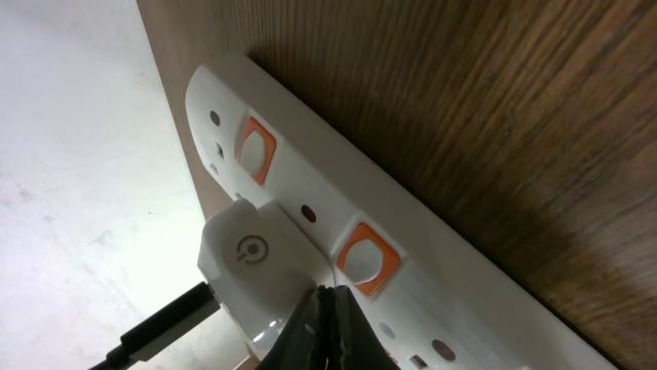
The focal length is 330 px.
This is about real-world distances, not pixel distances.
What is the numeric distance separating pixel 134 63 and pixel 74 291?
251 mm

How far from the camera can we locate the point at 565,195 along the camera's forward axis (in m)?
0.069

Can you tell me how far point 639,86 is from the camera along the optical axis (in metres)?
0.052

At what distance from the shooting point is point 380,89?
92 millimetres

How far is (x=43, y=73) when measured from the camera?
194mm

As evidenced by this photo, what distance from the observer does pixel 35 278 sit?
0.289 m

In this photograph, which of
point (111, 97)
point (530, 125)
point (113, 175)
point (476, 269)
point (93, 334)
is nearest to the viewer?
point (530, 125)

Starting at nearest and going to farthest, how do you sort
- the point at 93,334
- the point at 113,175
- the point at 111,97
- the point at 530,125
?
the point at 530,125 → the point at 111,97 → the point at 113,175 → the point at 93,334

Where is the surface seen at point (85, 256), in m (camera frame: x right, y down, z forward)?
(-0.227, 0.068, 0.313)

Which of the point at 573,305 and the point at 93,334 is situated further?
the point at 93,334

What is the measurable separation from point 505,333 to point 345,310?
0.128 ft

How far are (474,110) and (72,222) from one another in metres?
0.321

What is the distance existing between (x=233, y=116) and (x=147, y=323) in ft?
0.234

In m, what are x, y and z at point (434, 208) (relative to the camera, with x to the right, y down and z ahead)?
(0.033, 0.007, 0.100)

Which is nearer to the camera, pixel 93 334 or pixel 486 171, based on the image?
pixel 486 171

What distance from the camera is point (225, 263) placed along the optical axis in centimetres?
9.5

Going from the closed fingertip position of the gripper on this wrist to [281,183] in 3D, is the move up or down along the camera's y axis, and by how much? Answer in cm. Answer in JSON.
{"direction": "up", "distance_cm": 3.5}

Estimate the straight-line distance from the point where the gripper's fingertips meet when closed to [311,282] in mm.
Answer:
8

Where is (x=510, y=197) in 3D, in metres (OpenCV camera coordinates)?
(0.044, 0.003, 0.079)

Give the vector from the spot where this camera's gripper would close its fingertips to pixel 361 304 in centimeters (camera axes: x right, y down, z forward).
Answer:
(1.2, 0.5, 1.5)

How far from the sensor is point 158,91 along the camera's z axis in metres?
0.253

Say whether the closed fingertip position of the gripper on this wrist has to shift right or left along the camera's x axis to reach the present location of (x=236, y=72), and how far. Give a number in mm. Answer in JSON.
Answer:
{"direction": "left", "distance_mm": 33}

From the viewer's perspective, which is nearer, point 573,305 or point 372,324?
point 573,305

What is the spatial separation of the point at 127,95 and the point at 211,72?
153 millimetres

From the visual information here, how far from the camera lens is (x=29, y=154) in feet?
0.715

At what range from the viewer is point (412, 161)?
9.7 centimetres

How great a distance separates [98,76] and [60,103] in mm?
28
